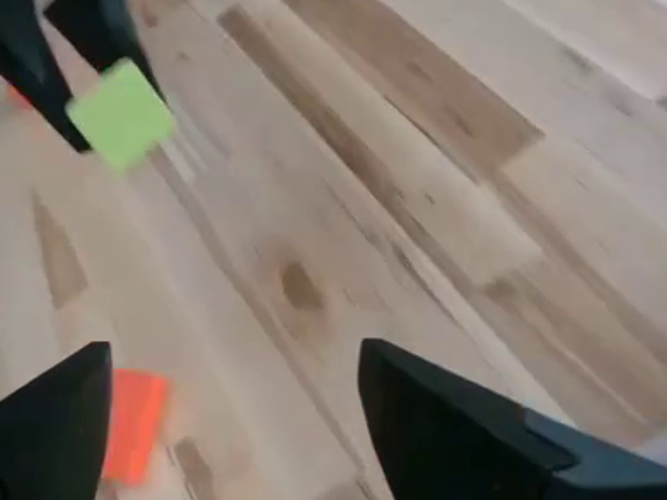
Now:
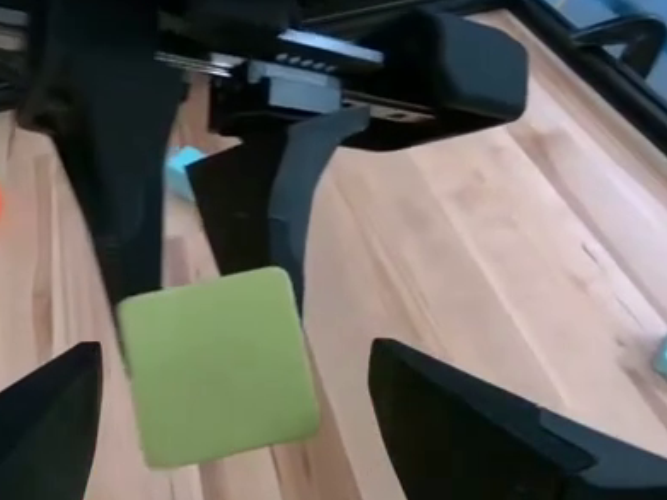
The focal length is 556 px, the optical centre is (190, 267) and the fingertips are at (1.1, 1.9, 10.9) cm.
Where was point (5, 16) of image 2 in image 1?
out of view
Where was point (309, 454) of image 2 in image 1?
[459, 114]
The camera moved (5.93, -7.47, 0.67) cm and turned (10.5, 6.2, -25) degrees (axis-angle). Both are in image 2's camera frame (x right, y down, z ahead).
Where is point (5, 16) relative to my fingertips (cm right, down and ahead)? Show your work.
Same point in image 1: out of view, so can't triangulate
Estimated depth ≈ 13.4 cm
Right of the camera = (x − centre x) × depth / focal length = (5 − 190) × 13.4 / 556 = -4.5 cm
Down from the camera = (y − centre y) × depth / focal length = (16 − 267) × 13.4 / 556 = -6.0 cm
From the fingertips = (right, down, depth) − fingertips = (-4.5, -6.0, 13.4) − (1.1, 1.9, 10.9) = (-5.6, -7.9, 2.5) cm
Between the fingers? no
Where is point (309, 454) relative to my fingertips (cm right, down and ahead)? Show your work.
Same point in image 1: (459, 114)
Lens distortion: small
Without the rotation = (459, 114) rotated by (-10.5, -6.2, 25) degrees = (402, 327)
Shift in y = 327 − 454 = -127 px
Pixels from centre = 327 − 267 = 60 px
Depth = (focal length × move down − pixels from centre × move ahead) / shift = (556 × (-7.47) − 60 × 0.67) / (-127) = (-4153.32 − 40.2) / (-127) = -4193.52 / (-127) = 33.0 cm
Right of the camera = (x − centre x) × depth / focal length = (309 − 190) × 33.0 / 556 = 7.1 cm
Down from the camera = (y − centre y) × depth / focal length = (454 − 267) × 33.0 / 556 = 11.1 cm
From the fingertips = (right, down, depth) − fingertips = (7.1, 11.1, 33.0) − (1.1, 1.9, 10.9) = (6.0, 9.2, 22.1) cm
Between the fingers? no
